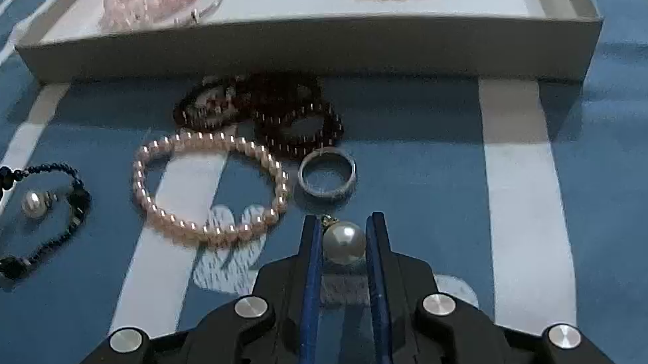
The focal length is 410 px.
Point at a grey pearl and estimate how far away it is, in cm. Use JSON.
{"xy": [343, 240], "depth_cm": 12.0}
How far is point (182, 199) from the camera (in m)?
0.152
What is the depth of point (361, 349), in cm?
10.9
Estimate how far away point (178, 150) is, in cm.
16.9
